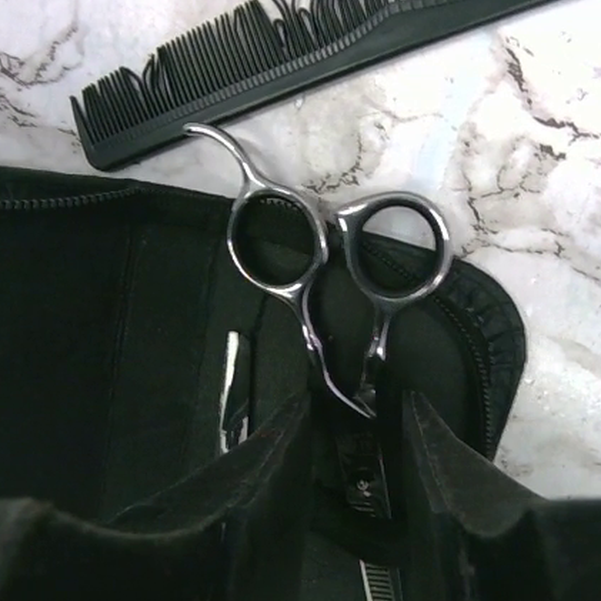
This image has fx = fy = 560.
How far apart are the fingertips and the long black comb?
91 mm
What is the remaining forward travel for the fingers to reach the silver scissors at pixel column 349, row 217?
32 mm
